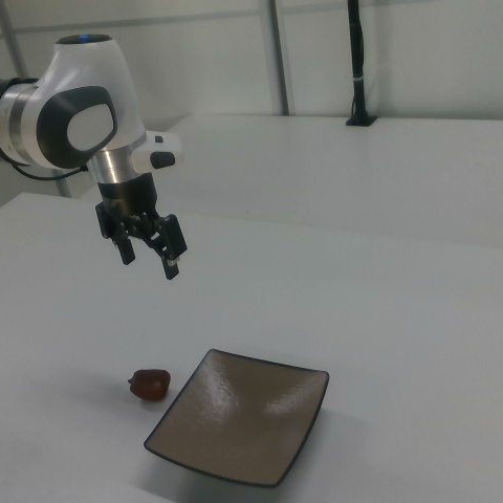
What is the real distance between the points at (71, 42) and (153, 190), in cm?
22.3
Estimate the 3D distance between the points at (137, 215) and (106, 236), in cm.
10.2
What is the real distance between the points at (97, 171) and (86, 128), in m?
0.10
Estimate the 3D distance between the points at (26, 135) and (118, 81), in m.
0.14
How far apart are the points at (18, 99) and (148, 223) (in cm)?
24.2
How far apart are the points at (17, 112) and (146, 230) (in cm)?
24.8
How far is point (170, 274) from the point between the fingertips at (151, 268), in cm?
5.0
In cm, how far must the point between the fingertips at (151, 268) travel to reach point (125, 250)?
5.0
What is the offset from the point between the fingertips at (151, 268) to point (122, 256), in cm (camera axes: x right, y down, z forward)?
-4.6, -1.9, 1.0
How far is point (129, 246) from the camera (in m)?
0.98
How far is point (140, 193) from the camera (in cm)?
85.7
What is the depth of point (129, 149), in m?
0.81
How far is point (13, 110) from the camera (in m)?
0.72
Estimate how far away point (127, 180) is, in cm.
84.6
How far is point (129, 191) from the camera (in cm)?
84.8
